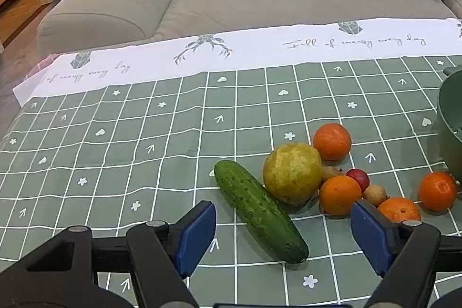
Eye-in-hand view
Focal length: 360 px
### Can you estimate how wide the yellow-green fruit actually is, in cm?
About 6.6 cm

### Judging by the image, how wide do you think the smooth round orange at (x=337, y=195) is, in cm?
About 4.5 cm

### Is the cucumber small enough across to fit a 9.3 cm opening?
Yes

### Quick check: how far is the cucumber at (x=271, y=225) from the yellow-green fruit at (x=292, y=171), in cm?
About 5.8 cm

